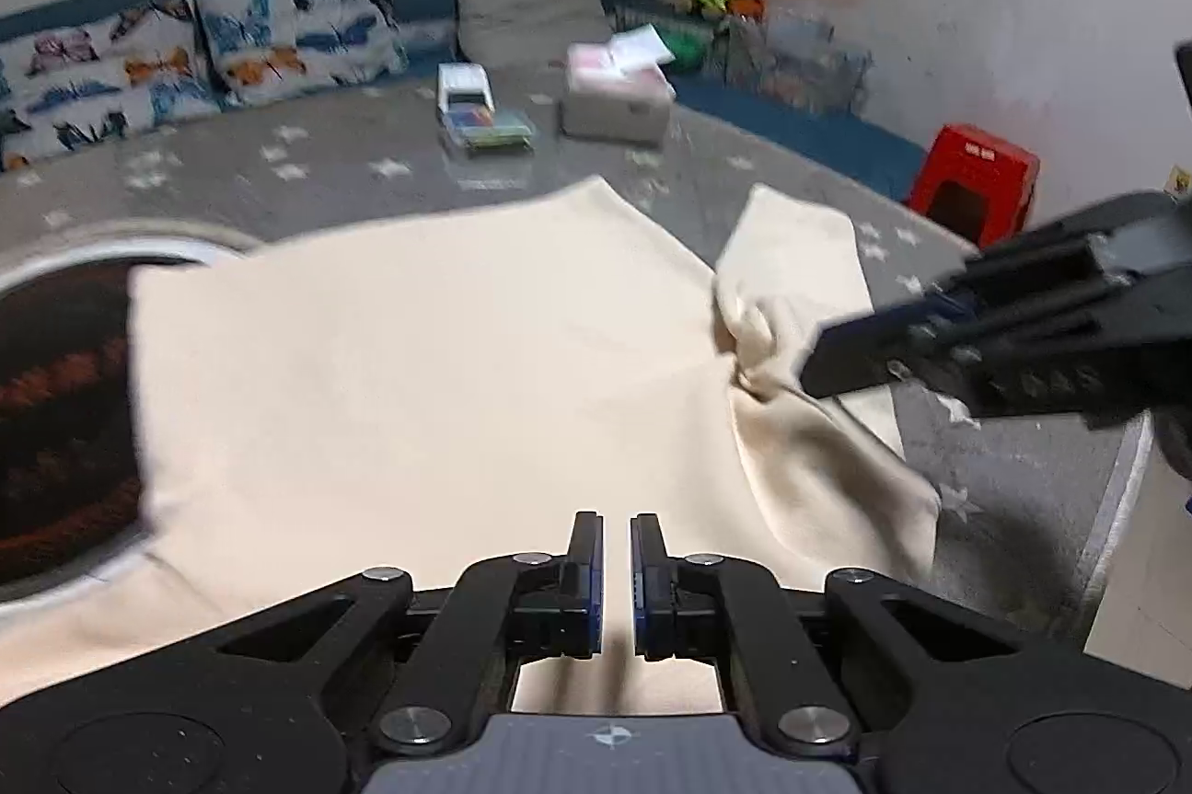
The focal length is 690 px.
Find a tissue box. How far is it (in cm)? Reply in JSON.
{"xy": [608, 104], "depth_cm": 51.9}
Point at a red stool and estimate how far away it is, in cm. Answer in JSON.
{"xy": [977, 182], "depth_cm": 160.3}
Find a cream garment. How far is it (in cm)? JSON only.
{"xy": [414, 395], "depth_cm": 25.0}
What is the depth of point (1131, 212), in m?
0.186
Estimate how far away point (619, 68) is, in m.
0.520
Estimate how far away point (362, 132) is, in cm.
49.3
